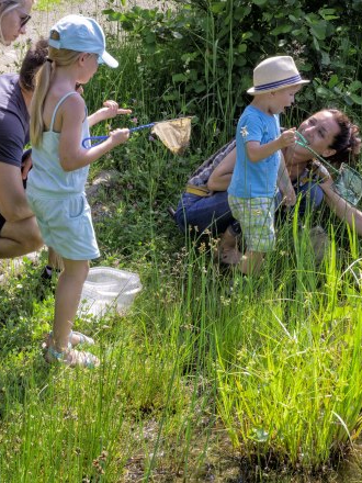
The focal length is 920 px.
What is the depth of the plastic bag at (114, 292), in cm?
475.0
